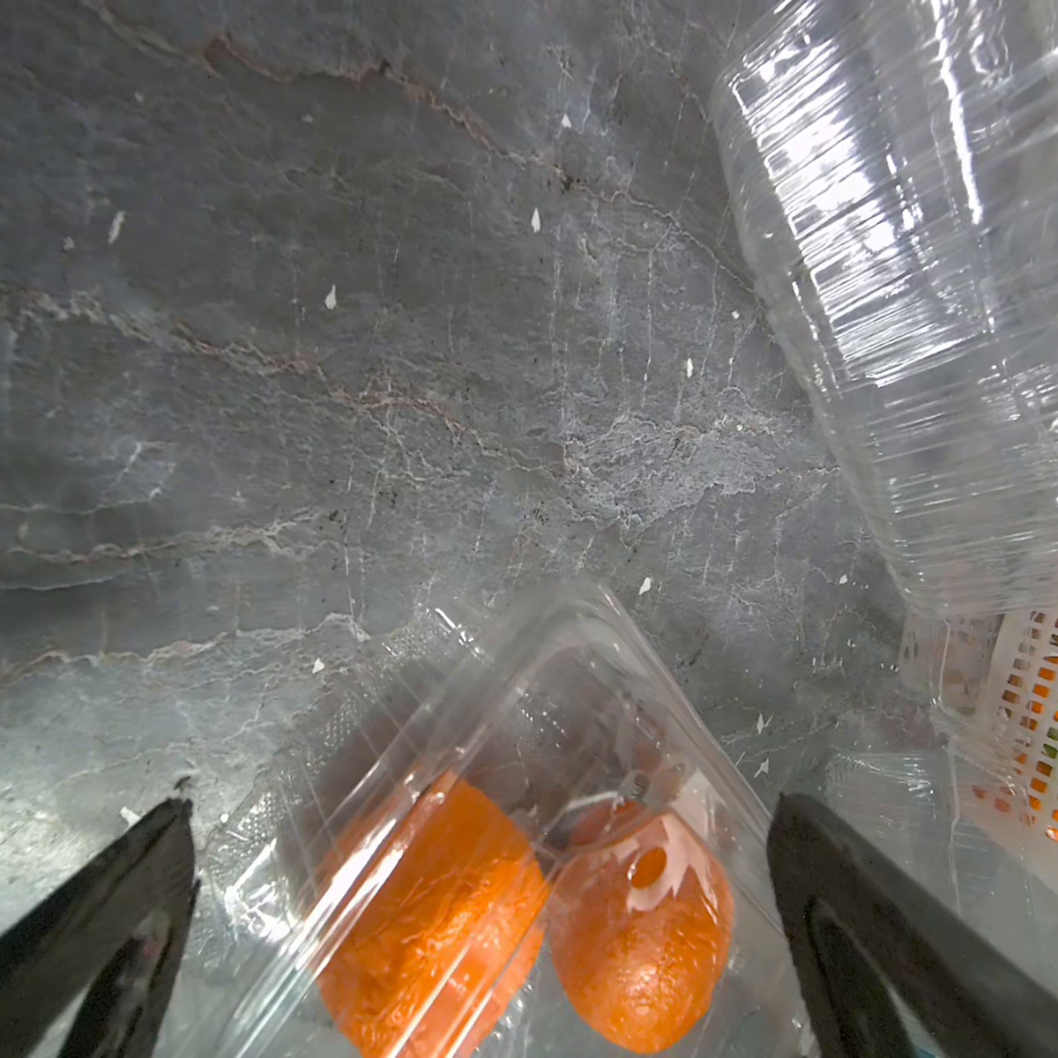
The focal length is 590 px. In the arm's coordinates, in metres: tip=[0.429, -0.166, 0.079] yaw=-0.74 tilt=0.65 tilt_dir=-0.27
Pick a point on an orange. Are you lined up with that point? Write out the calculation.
Orange: at (440, 949)
Going straight down, the gripper lands at: (346, 683)
Offset right in the picture ≈ 0.006 m
Offset up in the picture ≈ -0.047 m
Picture right, in the arm's axes = (cos(yaw), sin(yaw)) = (cos(-0.74), sin(-0.74)) = (0.738, -0.674)
Picture up, in the arm's axes = (-sin(yaw), cos(yaw)) = (0.674, 0.738)
Move = offset right * picture right + offset up * picture up = 0.006 * (0.738, -0.674) + (-0.047) * (0.674, 0.738) = (-0.027, -0.039) m
Target = tip + move = (0.429, -0.166) + (-0.027, -0.039) = (0.402, -0.205) m
Length of the move = sqrt((-0.027)^2 + (-0.039)^2) = 0.047 m
Lined up (within 0.02 m)? 0.047 >= 0.02, so no
